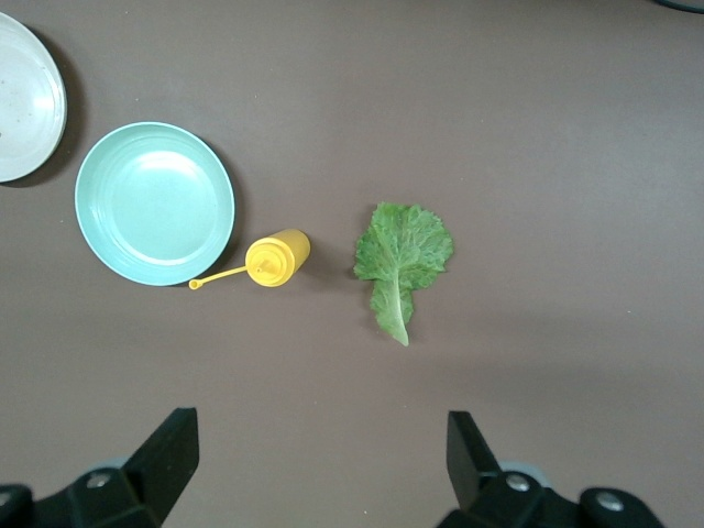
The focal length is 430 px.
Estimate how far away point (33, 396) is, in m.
0.590
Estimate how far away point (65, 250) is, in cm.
55.7
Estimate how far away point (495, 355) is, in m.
0.557
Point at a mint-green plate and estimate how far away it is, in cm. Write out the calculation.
Pixel: (155, 198)
Opposite edges: (95, 144), (213, 262)
Size in pixels = √((213 − 95)² + (262 − 144)²) = 167 px
Real size ≈ 19.8 cm
Distance from the camera = focal length × real size ÷ size in pixels = 430 × 19.8 ÷ 167 = 51.0 cm
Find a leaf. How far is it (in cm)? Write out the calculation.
Pixel: (404, 248)
Opposite edges: (373, 311), (424, 209)
Size in pixels = √((424 − 373)² + (311 − 209)²) = 114 px
Real size ≈ 14.1 cm
Distance from the camera = focal length × real size ÷ size in pixels = 430 × 14.1 ÷ 114 = 53.2 cm
